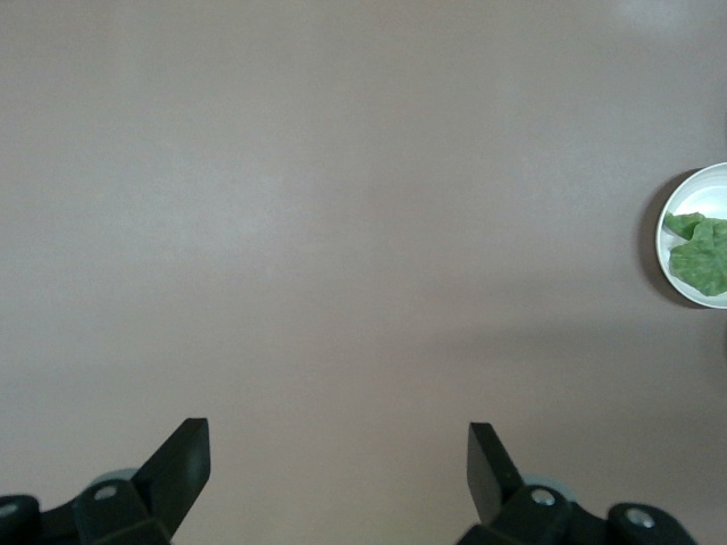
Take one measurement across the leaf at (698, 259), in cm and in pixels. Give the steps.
Physical size ≈ 9.1 cm
Opposite edges: (698, 224), (698, 290)
Size in the image = 290 - 224 = 66 px
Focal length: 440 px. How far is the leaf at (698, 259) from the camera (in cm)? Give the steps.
Distance from the camera = focal length × physical size / size in the image = 440 × 9.1 / 66 = 60.7 cm
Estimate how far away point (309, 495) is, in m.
0.66
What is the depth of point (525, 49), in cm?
59.6
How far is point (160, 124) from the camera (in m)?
0.61
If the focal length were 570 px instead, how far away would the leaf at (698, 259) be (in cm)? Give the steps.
Distance from the camera = focal length × physical size / size in the image = 570 × 9.1 / 66 = 78.6 cm
